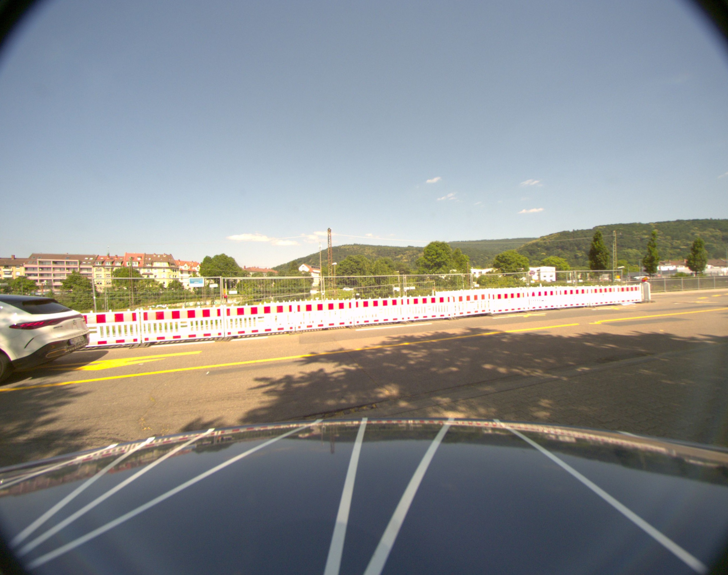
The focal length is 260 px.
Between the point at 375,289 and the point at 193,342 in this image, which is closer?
the point at 193,342

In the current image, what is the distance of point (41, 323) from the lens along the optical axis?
197 inches

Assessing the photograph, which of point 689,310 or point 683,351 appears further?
point 689,310

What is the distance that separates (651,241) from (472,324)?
101ft

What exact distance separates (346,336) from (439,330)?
10.9ft

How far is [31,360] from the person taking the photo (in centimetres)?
473

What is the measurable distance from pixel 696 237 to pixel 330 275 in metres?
42.5

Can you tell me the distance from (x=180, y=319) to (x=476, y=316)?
36.7 ft

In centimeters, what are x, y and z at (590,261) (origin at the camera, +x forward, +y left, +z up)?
(2481, -2186, 280)

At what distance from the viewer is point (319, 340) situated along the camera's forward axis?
27.2 feet

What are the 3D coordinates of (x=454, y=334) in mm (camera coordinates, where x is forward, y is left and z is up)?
(8281, -2881, -1442)

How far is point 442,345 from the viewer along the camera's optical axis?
7169mm

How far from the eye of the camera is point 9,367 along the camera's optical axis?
15.1ft

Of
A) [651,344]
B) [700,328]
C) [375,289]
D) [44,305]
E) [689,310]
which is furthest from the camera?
[375,289]

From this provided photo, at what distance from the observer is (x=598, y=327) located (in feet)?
28.5

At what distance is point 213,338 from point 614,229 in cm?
5836

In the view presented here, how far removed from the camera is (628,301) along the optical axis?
14.2 m

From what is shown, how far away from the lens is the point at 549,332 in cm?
834

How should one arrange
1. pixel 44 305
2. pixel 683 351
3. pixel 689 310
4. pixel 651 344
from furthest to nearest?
pixel 689 310 > pixel 651 344 > pixel 683 351 > pixel 44 305

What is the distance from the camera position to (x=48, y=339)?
16.3 ft

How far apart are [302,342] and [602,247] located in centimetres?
2969

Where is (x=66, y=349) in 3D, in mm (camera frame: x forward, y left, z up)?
(5232, 6125, -1214)
